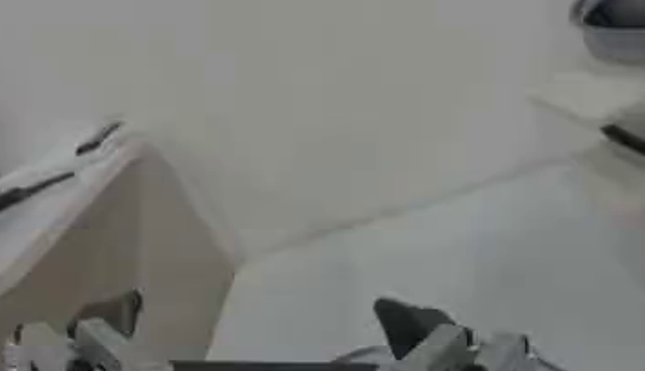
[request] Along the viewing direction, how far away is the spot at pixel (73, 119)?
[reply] About 73.6 cm.
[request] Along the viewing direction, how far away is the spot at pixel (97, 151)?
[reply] About 66.5 cm.
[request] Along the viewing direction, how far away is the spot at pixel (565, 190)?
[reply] About 66.7 cm.
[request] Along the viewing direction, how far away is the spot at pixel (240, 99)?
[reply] About 72.1 cm.
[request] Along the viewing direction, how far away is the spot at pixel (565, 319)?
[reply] About 49.9 cm.
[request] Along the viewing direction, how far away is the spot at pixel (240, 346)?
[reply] About 62.0 cm.
